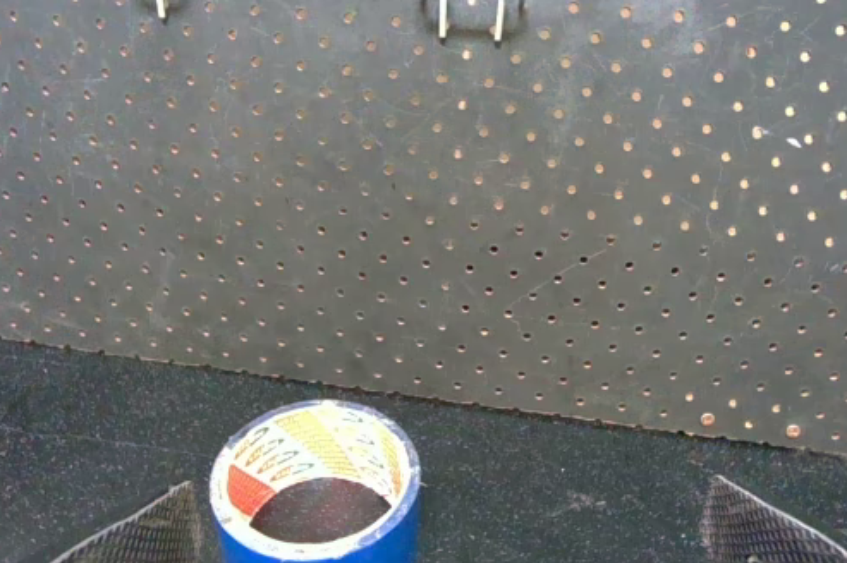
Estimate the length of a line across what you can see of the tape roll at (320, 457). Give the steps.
True size ≈ 8.3 cm
Opposite edges: (214, 510), (416, 506)
Apparent size = √((416 - 214)² + (510 - 506)²) = 202 px
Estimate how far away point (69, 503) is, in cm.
27.9
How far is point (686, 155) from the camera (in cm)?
29.0
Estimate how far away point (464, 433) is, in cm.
34.2
